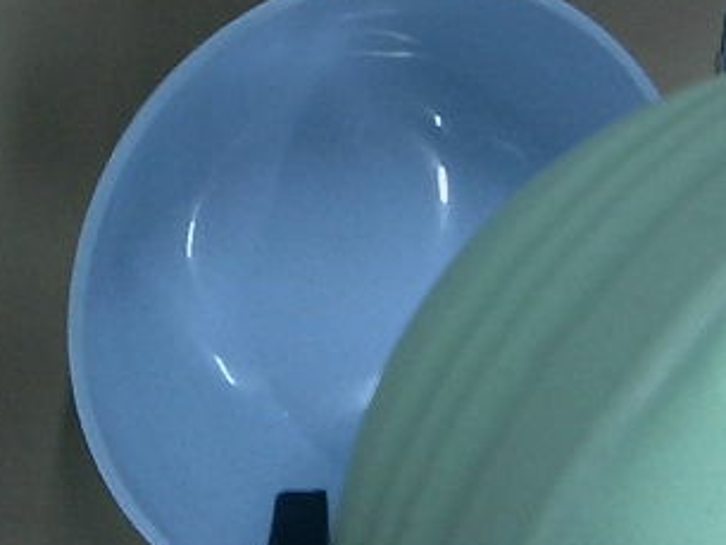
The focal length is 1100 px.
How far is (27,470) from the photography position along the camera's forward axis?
30.1cm

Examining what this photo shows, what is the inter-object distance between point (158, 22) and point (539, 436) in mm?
205

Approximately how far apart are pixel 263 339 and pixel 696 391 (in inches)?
6.00

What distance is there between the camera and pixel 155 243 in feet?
0.907

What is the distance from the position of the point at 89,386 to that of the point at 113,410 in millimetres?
17

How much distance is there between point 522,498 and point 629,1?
0.257 meters

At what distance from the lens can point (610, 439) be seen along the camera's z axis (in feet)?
0.330

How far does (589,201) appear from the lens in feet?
0.403

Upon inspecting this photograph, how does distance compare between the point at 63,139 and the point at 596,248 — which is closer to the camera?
the point at 596,248

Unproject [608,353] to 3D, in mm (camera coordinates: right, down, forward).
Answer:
(22, 7, 104)

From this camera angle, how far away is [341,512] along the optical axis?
0.446 feet

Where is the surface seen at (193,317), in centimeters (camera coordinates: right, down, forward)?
(-4.5, 1.2, 29.4)

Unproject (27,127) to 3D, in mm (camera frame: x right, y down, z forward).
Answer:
(-86, -37, 276)

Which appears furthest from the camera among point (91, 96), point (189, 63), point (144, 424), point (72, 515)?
point (72, 515)

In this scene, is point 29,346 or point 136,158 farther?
point 29,346

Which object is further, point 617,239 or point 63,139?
point 63,139

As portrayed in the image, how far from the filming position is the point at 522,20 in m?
0.251

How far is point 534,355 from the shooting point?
11.2 centimetres

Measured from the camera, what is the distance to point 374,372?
31.7cm

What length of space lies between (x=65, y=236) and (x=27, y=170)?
0.021 meters

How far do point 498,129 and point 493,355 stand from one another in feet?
0.611

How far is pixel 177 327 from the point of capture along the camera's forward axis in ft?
0.951

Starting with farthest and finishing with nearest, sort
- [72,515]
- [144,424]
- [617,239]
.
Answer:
[72,515] → [144,424] → [617,239]
